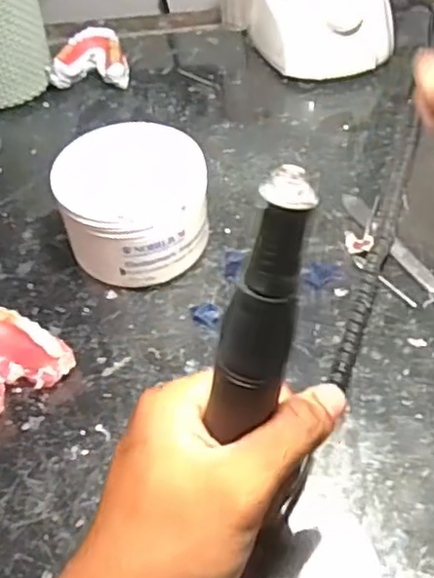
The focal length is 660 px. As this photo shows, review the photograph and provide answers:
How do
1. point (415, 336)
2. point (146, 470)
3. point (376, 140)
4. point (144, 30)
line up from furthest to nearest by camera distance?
point (144, 30), point (376, 140), point (415, 336), point (146, 470)

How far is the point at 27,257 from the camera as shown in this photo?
440mm

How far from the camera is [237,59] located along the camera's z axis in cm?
59.0

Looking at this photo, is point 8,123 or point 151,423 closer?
point 151,423

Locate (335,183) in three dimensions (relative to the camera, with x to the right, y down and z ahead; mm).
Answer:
(86, -76, 474)

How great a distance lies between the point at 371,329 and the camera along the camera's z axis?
0.385 metres

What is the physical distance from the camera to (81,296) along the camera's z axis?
41.6 cm

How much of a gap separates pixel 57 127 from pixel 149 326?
0.775ft

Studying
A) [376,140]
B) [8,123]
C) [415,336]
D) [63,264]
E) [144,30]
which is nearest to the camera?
[415,336]

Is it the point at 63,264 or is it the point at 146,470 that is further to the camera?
the point at 63,264

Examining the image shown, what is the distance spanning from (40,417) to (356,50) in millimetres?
385

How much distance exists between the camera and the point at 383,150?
489 millimetres

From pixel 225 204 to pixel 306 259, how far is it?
0.258 feet

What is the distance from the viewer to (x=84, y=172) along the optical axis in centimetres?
39.4

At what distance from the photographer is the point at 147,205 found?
39.2 centimetres

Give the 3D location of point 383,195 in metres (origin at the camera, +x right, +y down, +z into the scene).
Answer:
(0.115, -0.064, 0.448)

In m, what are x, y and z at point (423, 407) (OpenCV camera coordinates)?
(0.111, 0.064, 0.348)

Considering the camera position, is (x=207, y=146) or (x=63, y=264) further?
(x=207, y=146)

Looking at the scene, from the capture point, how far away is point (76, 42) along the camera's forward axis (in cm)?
56.7

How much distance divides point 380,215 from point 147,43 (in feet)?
1.015

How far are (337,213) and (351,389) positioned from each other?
141mm

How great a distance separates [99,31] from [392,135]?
26.8 centimetres

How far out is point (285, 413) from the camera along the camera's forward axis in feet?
0.808
